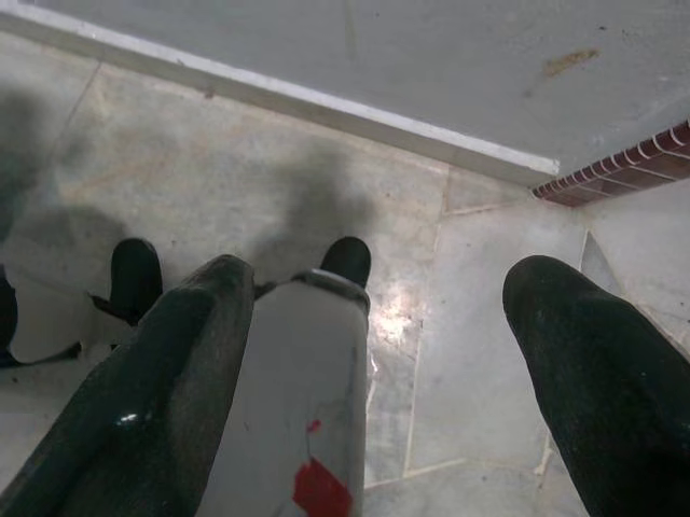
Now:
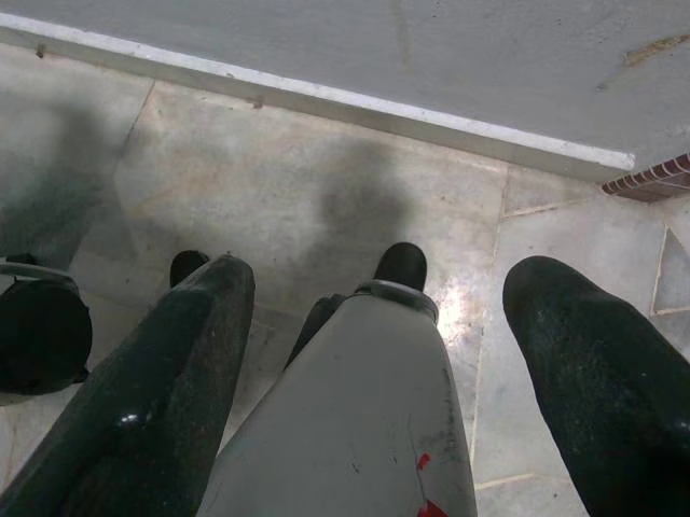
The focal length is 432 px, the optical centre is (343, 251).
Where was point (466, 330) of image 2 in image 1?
[406, 322]
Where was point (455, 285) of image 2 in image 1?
[397, 280]
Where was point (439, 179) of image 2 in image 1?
[385, 177]
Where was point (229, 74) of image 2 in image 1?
[179, 61]
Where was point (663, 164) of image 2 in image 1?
[582, 170]
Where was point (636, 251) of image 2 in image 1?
[561, 251]
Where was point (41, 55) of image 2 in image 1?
out of view
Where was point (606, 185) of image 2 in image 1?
[536, 189]
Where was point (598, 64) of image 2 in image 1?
[524, 72]
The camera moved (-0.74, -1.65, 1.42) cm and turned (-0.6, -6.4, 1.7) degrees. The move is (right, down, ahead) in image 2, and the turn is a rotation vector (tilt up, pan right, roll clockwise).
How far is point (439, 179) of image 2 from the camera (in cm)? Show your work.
In image 1: (385, 177)
Lens distortion: small
With the camera's turn undone = (385, 177) rotated by (0.6, 6.4, -1.7) degrees = (432, 169)
Parallax in y = 169 - 179 = -10 px
Pixels from centre = 169 - 251 = -82 px
Depth = (focal length · move down - pixels from centre · move ahead) / parallax = (432 · (-1.65) - (-82) · 1.42) / (-10) = (-712.8 - (-116.44)) / (-10) = -596.36 / (-10) = 59.6 cm
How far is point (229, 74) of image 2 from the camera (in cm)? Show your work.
In image 1: (179, 61)
Lens distortion: small
With the camera's turn undone = (179, 61) rotated by (0.6, 6.4, -1.7) degrees = (226, 67)
Parallax in y = 67 - 74 = -7 px, too small to triangulate
Depth by eye ≈ 54.1 cm
